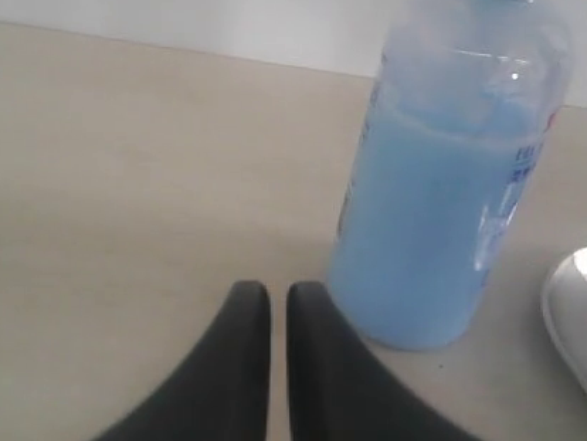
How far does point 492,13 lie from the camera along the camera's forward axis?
277mm

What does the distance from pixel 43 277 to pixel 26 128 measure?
165mm

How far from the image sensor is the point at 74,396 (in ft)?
1.063

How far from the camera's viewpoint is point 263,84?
24.66 inches

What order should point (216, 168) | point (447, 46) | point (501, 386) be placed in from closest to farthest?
point (447, 46), point (501, 386), point (216, 168)

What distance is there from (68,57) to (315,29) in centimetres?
22.4

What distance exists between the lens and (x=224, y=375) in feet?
0.298

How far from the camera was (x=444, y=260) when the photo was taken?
0.338 m

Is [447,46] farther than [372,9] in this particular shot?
No

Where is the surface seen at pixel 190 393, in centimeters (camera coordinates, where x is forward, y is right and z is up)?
(8.6, -1.2, -2.1)

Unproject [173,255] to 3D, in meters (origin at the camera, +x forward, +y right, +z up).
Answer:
(0.413, -0.071, -0.021)

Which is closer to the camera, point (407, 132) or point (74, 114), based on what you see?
point (407, 132)

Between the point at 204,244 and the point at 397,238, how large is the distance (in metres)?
0.137

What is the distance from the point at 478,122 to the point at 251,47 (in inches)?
15.83

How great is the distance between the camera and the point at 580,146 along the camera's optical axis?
61.9 centimetres

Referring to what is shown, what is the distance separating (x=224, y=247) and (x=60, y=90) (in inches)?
9.09

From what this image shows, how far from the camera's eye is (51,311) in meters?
0.363

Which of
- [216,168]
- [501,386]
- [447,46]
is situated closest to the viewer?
[447,46]

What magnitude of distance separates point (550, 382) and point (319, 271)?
0.138 meters

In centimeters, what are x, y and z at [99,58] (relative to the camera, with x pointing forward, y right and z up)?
(61.5, -17.3, 14.5)

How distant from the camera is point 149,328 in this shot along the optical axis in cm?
36.4

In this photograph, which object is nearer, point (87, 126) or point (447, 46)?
point (447, 46)

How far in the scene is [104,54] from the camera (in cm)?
62.5
